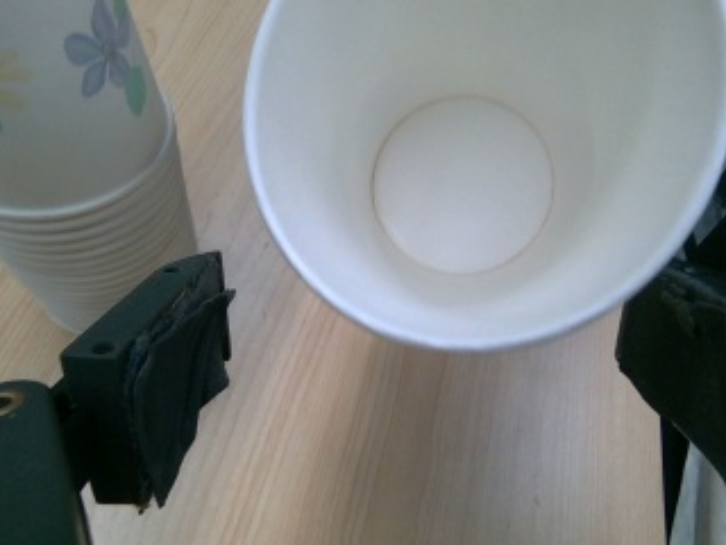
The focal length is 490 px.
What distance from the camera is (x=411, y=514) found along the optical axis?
20.8cm

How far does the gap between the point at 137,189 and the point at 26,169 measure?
3.2 centimetres

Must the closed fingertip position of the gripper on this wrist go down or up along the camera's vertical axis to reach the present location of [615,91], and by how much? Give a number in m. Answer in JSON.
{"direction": "up", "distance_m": 0.043}

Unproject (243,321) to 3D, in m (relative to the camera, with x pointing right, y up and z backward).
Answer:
(-0.057, -0.023, -0.237)

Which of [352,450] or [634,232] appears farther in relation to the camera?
[352,450]

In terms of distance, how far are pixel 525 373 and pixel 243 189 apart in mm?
180

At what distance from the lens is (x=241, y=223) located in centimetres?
26.3

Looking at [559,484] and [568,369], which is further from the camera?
[568,369]

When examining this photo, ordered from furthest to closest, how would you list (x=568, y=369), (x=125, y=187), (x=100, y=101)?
(x=568, y=369)
(x=125, y=187)
(x=100, y=101)

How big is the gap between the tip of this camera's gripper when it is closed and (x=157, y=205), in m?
0.105

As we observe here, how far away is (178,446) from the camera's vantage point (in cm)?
8.1

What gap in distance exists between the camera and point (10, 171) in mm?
130

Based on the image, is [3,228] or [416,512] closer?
[3,228]

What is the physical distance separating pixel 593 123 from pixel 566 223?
22 mm

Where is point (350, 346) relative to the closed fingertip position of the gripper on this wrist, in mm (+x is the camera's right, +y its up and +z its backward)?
(-18, -28, -127)

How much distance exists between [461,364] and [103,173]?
17.8 centimetres

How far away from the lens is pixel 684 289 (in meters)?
0.083

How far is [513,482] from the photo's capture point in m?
0.222

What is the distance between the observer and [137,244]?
17.5 centimetres

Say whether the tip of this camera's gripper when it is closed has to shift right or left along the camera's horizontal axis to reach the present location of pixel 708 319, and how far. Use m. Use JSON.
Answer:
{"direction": "right", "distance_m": 0.043}

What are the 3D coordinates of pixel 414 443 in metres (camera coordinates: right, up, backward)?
(0.023, -0.078, -0.223)

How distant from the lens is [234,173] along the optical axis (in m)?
0.278

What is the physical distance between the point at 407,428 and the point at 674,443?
0.146 m

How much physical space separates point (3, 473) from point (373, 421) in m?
0.183

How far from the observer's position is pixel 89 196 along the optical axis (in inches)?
5.74

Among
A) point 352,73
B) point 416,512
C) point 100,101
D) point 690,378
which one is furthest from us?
point 416,512

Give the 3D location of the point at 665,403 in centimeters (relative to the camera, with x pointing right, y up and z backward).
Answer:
(5.5, -2.4, -8.7)
